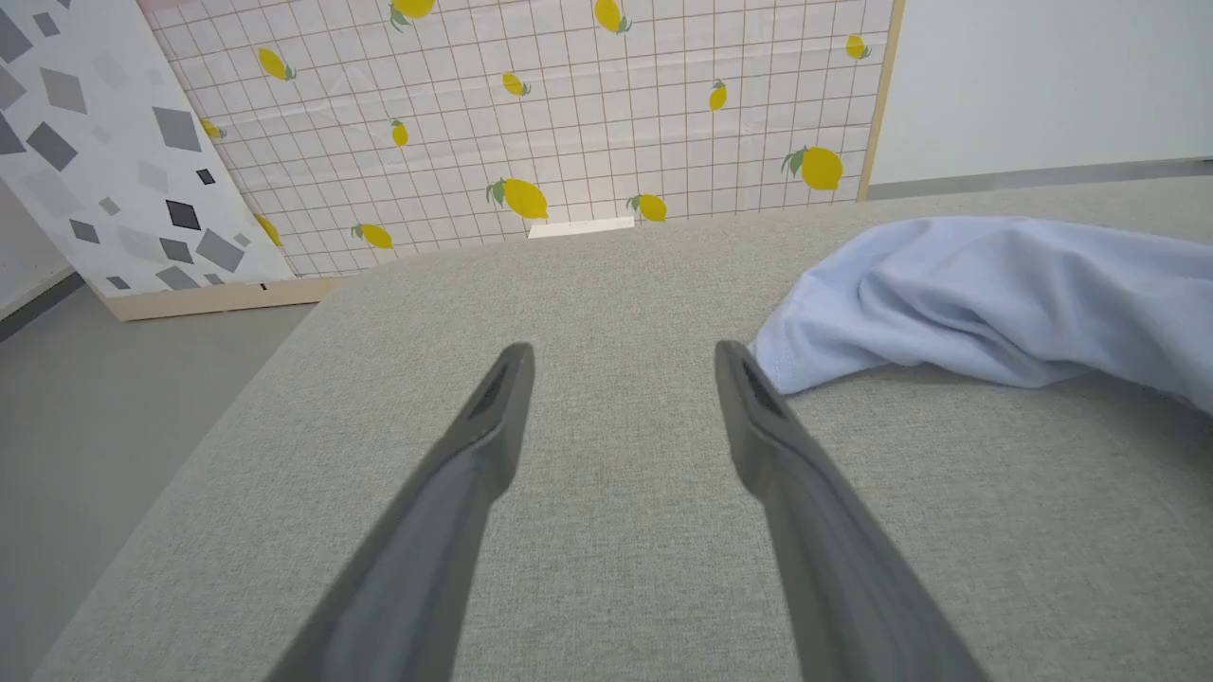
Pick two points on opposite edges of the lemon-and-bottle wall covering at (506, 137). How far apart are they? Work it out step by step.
True span ≈ 124.8 cm
Edges: (211, 137), (868, 137)
Span in pixels = 868 - 211 = 657 px
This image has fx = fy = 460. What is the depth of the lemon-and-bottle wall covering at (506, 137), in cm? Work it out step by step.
Depth = focal length × true span / span in pixels = 460 × 124.8 / 657 = 87.4 cm
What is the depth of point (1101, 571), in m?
0.164
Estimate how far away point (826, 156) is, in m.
0.883
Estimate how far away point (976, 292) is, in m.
0.242
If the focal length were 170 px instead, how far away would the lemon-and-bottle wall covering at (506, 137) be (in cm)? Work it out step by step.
Depth = focal length × true span / span in pixels = 170 × 124.8 / 657 = 32.3 cm
